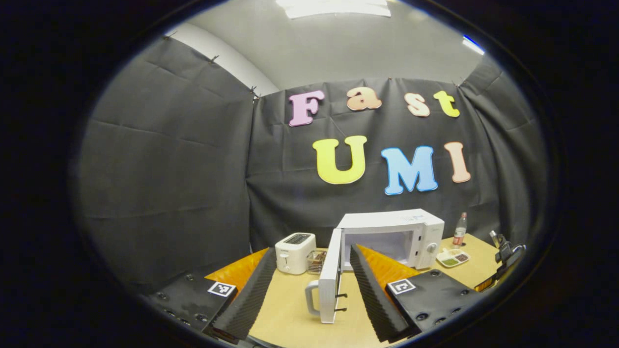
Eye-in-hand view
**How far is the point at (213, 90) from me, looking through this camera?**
848 millimetres

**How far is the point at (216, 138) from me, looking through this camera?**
891 millimetres

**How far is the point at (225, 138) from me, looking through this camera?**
962 millimetres

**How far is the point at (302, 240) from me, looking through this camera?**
672 millimetres

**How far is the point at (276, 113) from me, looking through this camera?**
1230 millimetres

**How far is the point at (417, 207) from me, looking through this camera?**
785 millimetres

